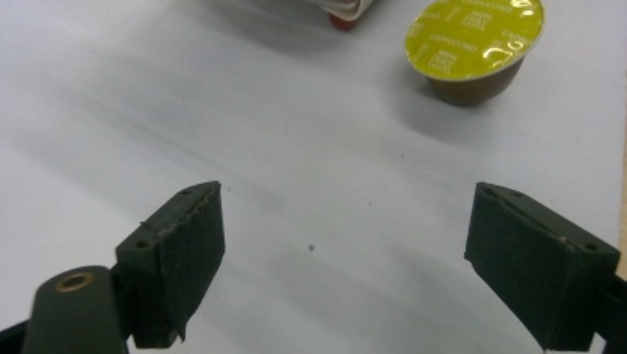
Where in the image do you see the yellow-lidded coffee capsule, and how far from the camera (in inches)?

(474, 45), 5.4 inches

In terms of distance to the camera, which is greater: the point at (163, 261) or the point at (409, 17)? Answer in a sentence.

That would be the point at (409, 17).

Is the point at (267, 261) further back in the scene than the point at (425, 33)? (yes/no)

no

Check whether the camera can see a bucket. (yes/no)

no

